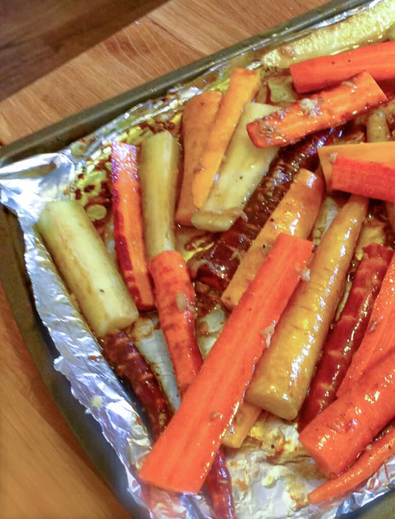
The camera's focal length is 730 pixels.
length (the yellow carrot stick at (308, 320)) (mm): 92
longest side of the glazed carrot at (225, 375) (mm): 107
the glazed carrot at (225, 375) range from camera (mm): 275
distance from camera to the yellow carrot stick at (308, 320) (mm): 290
